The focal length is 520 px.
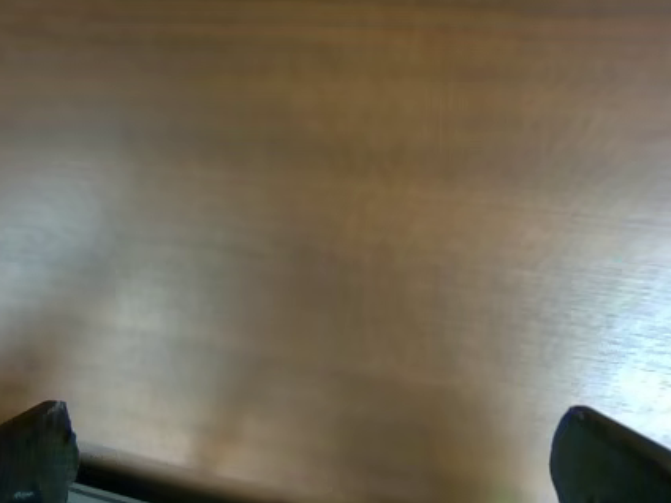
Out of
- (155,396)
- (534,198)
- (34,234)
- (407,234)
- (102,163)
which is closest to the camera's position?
(534,198)

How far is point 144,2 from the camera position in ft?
0.788

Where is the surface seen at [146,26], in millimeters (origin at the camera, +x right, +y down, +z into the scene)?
(-93, -111, 245)

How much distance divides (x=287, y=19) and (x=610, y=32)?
0.434ft

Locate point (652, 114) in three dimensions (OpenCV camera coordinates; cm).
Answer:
(12.7, -5.5, 20.8)

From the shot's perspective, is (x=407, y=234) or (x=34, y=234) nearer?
(x=407, y=234)

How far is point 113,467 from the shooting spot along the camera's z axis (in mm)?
404

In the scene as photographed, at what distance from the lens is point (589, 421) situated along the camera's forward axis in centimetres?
8.7

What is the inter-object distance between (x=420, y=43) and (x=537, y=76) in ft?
0.164

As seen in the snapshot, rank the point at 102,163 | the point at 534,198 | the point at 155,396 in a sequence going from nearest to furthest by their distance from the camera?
the point at 534,198
the point at 102,163
the point at 155,396

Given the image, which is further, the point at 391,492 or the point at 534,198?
the point at 391,492

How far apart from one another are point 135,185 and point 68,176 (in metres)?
0.045

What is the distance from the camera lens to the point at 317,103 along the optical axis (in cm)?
24.0

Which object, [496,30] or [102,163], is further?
[102,163]

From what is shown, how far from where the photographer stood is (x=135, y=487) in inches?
15.49

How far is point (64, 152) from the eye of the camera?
289 mm

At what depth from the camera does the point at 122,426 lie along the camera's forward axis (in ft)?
1.243

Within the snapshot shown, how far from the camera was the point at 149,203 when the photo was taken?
11.36 inches

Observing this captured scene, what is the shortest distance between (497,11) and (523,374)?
0.177 m

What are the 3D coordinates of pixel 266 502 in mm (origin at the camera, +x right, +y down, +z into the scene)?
(-50, 182, 372)

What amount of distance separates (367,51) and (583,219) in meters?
0.121

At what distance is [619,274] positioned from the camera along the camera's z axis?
23.9 centimetres

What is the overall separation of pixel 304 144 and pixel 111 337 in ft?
0.652
